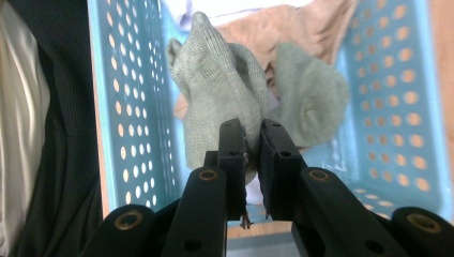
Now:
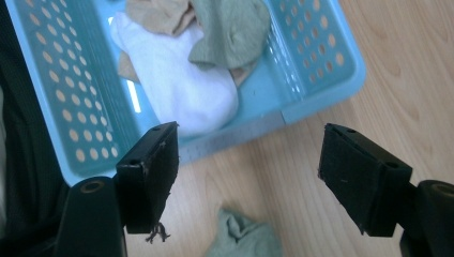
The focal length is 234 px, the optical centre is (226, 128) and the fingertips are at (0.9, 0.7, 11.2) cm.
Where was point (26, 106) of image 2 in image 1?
[70, 117]
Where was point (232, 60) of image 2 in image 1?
[300, 138]
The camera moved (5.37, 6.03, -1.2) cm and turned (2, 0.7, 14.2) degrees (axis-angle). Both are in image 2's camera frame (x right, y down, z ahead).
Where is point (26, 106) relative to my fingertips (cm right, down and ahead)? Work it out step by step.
Match in image 1: (70, 117)
Lens distortion: small
With the camera's turn undone = (70, 117) rotated by (-2, -0.7, -14.2) degrees = (69, 164)
Disparity in y = 164 - 106 = 58 px
Pixels from centre = 164 - 128 = 36 px
Depth = (focal length × move down - pixels from centre × move ahead) / disparity = (234 × 6.03 - 36 × (-1.2)) / 58 = (1411.02 - (-43.2)) / 58 = 1454.22 / 58 = 25.1 cm
Right of the camera ≈ -21.8 cm
Down from the camera ≈ -2.3 cm
Offset = (right, down, depth) - fingertips = (-21.8, -2.3, 25.1) - (0.9, 0.7, 11.2) = (-22.7, -3.0, 13.9) cm
Would the fingertips close on that exact spot? no
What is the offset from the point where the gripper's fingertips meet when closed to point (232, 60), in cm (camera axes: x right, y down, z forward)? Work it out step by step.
Match in image 1: (300, 138)
Lens distortion: small
With the camera's turn undone = (300, 138) rotated by (-2, -0.7, -14.2) degrees = (298, 128)
Disparity in y = 128 - 60 = 68 px
Pixels from centre = 128 - 128 = 0 px
Depth = (focal length × move down - pixels from centre × move ahead) / disparity = (234 × 6.03 - 0 × (-1.2)) / 68 = (1411.02 - 0) / 68 = 1411.02 / 68 = 20.8 cm
Right of the camera = (x - centre x) × depth / focal length = (232 - 226) × 20.8 / 234 = 0.5 cm
Down from the camera = (y - centre y) × depth / focal length = (60 - 128) × 20.8 / 234 = -6.0 cm
Offset = (right, down, depth) - fingertips = (0.5, -6.0, 20.8) - (0.9, 0.7, 11.2) = (-0.4, -6.7, 9.6) cm
Would the fingertips close on that exact spot? no
